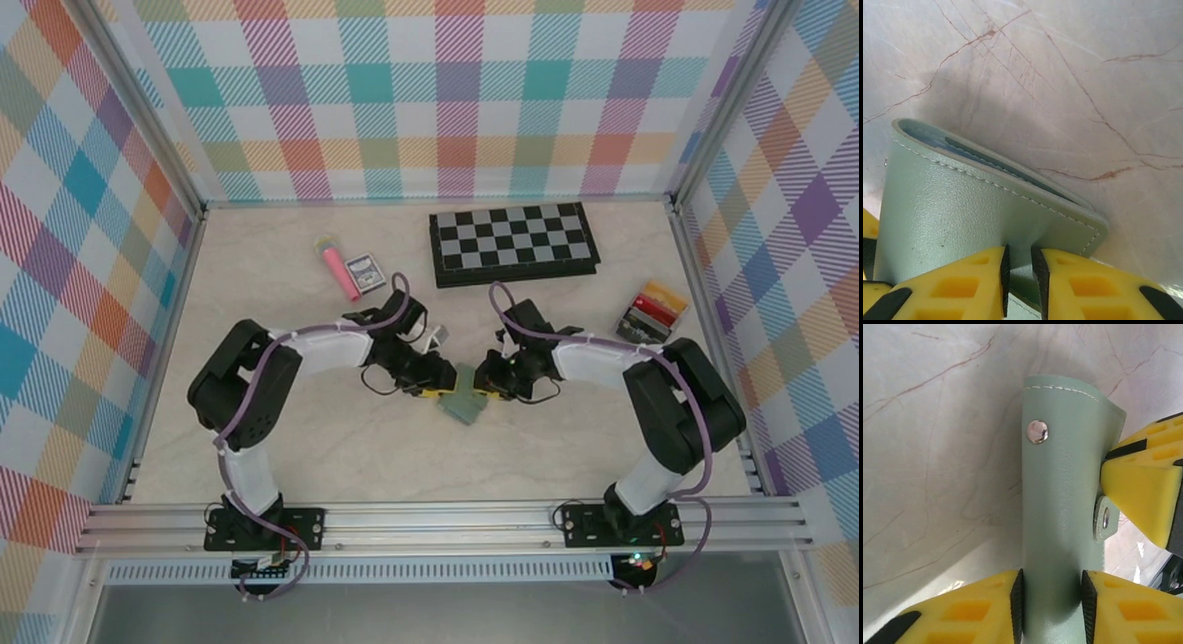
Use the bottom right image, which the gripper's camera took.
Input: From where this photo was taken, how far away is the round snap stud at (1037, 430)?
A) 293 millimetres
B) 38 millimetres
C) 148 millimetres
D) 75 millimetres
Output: D)
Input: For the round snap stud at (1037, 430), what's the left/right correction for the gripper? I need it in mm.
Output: left by 5 millimetres
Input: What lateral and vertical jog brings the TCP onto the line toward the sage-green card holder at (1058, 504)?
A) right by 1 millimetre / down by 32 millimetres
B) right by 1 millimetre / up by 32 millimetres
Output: B)
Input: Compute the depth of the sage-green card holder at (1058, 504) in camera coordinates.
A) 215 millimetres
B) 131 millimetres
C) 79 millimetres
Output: C)
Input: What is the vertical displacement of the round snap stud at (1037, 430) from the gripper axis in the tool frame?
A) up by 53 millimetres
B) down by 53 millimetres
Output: A)
